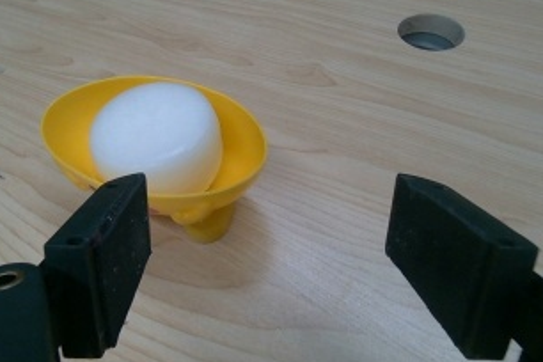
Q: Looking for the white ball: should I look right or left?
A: left
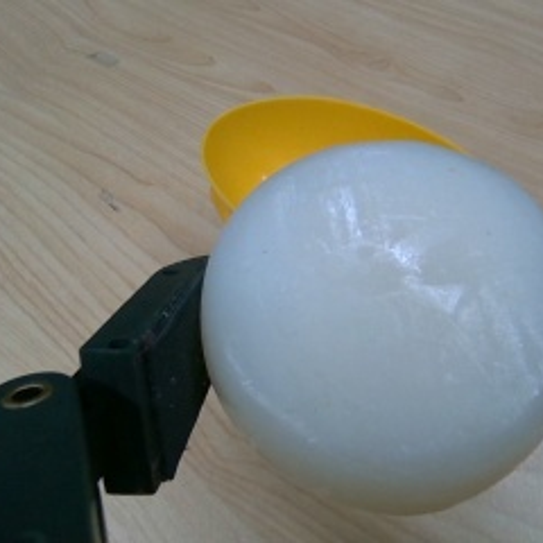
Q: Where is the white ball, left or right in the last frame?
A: right
